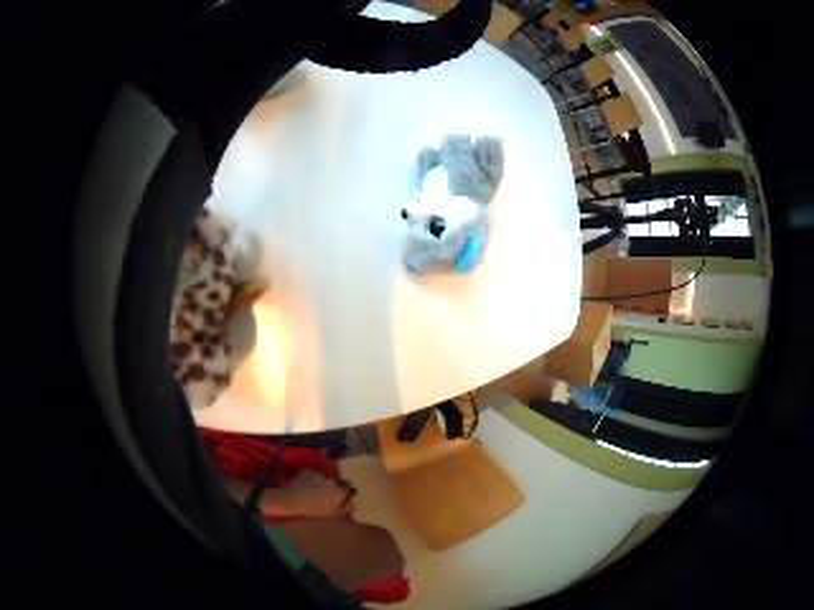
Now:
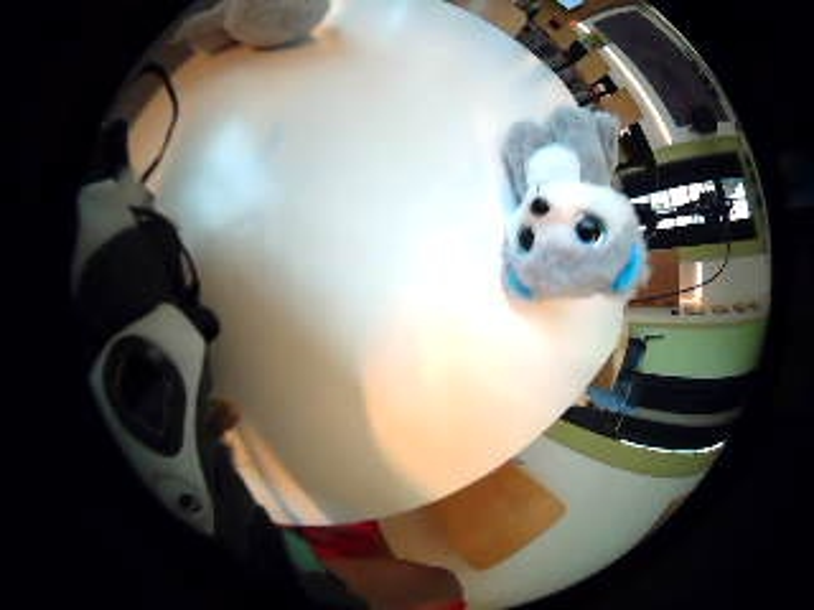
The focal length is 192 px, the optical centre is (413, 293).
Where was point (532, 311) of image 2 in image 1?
[436, 288]
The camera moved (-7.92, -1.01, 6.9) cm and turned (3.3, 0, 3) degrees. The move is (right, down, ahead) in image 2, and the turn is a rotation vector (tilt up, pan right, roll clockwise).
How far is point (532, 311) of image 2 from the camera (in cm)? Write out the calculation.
In image 1: (436, 288)
Lens distortion: too large to triangulate
Estimated depth ≈ 15.3 cm
